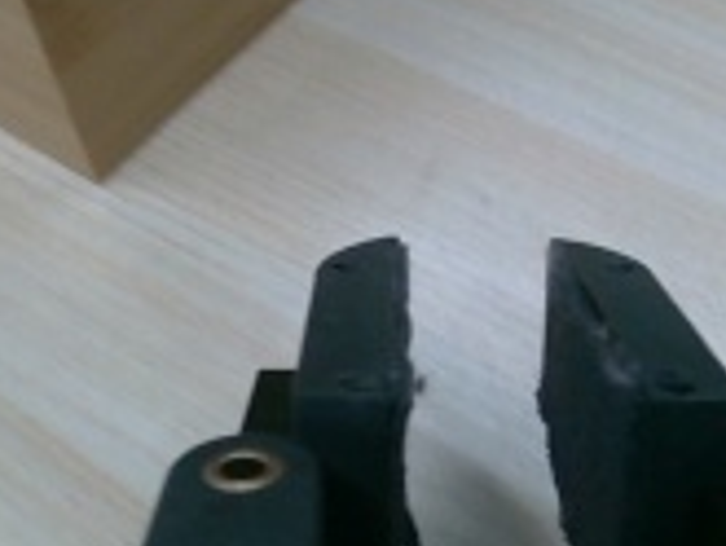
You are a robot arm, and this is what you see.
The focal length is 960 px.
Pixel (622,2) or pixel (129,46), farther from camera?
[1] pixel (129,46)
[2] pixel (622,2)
2
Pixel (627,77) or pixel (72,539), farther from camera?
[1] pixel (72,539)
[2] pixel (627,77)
2
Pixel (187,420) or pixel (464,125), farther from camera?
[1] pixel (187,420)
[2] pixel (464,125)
2
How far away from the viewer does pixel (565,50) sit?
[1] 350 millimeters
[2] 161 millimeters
2
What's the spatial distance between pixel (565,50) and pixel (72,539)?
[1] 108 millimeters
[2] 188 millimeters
1
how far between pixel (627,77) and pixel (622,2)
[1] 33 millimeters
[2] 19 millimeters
2
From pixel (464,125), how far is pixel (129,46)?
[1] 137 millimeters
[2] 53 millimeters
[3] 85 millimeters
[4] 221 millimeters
2
